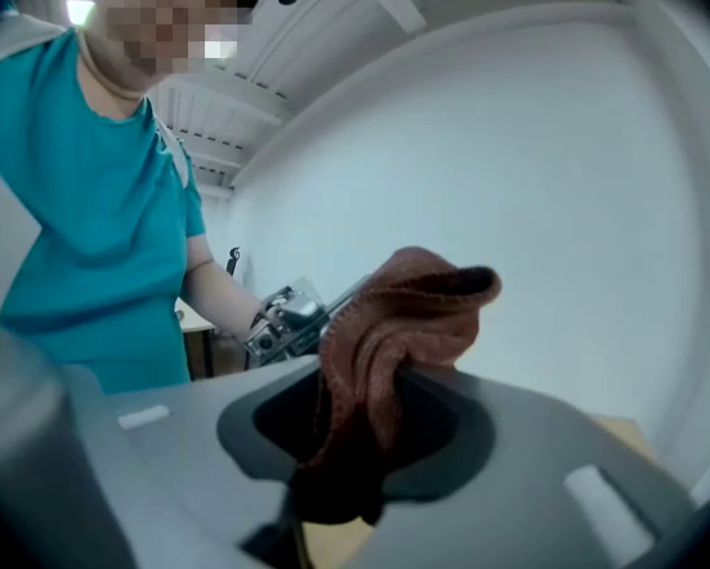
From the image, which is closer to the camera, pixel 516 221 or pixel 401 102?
pixel 516 221

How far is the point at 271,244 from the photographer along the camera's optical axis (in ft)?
6.17

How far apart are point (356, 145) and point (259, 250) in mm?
1582

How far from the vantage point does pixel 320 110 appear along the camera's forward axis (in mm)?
1362

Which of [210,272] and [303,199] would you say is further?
[303,199]

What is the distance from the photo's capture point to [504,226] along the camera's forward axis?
24.37 inches

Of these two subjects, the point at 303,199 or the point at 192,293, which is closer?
the point at 192,293

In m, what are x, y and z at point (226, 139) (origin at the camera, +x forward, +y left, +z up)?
(2.239, 2.045, 2.228)

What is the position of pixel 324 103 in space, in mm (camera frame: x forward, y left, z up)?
(1307, 277, 1598)

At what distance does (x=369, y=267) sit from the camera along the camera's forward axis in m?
1.07

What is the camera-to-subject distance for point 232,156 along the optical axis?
2431mm

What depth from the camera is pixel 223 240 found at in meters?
3.09

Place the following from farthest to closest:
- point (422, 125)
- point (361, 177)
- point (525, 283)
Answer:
1. point (361, 177)
2. point (422, 125)
3. point (525, 283)

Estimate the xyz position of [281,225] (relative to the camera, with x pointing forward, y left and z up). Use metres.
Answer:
(1.739, 0.706, 0.561)

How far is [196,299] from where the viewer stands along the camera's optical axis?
1.056ft

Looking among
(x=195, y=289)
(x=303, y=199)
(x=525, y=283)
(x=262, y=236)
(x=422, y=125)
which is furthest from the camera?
(x=262, y=236)

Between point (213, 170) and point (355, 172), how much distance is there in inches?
129.92

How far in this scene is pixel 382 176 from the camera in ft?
3.22

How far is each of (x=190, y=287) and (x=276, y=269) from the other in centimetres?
155.6

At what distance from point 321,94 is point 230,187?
2.62m

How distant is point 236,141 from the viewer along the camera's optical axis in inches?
91.22

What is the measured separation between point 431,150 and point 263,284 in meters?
1.96

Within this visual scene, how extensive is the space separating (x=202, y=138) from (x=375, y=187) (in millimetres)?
3113
